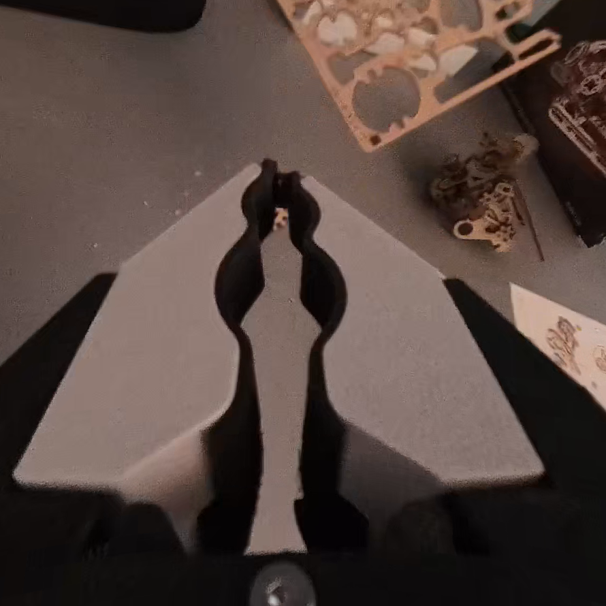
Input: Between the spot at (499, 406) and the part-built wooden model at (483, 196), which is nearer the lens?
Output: The spot at (499, 406).
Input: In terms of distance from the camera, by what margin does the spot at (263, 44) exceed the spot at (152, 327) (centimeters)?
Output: Around 27.4 cm.
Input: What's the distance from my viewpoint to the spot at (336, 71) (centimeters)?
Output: Around 38.8 cm.
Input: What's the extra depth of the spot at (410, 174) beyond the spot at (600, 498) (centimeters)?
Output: Around 31.6 cm.
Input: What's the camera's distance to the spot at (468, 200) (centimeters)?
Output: Around 35.6 cm.
